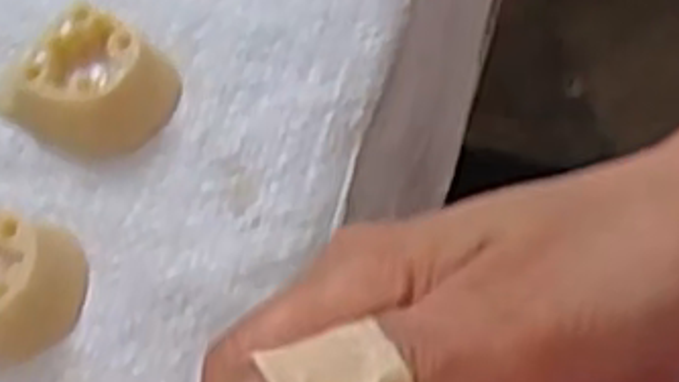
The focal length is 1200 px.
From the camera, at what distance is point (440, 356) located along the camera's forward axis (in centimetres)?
21.1

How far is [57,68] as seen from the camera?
31.3 cm

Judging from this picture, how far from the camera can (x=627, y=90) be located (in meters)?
1.169

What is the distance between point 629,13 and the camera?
4.006 feet

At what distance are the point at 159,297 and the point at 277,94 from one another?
0.066m

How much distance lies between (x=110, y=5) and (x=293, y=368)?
0.555ft

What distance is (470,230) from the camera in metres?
0.227

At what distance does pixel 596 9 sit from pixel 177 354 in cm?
100.4

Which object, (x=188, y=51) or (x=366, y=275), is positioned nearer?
(x=366, y=275)

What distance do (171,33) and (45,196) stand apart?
0.058 metres

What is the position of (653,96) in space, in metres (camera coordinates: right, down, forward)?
(0.305, -0.092, 1.165)

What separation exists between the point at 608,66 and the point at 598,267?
100.0 cm

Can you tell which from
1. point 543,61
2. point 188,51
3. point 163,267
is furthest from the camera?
point 543,61

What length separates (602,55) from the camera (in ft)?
3.923

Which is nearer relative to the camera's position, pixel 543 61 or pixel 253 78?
pixel 253 78

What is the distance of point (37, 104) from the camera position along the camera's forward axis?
0.310 m

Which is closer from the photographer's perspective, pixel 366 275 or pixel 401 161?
pixel 366 275

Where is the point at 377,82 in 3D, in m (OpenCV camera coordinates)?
(0.010, -0.030, 0.328)

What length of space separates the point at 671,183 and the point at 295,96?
117mm

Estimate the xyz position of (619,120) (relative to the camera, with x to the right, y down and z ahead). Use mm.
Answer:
(268, -67, 1149)

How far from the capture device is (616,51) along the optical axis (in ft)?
3.924

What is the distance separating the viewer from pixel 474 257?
0.223 m

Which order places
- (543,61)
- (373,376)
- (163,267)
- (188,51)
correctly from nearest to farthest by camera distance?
(373,376) < (163,267) < (188,51) < (543,61)
